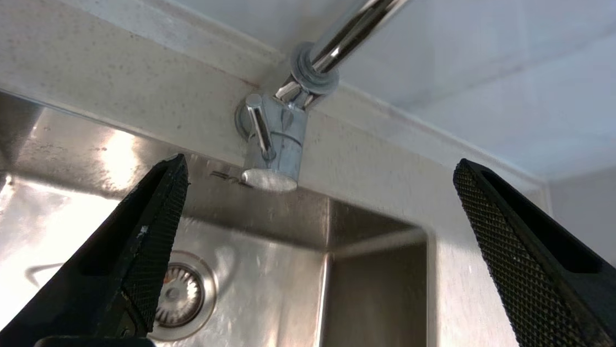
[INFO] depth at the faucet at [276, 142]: 26 cm
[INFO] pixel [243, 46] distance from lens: 35 cm
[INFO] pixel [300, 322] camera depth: 56 cm
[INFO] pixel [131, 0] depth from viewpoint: 31 cm
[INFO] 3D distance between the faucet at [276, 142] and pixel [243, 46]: 14 cm
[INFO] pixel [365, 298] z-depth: 50 cm
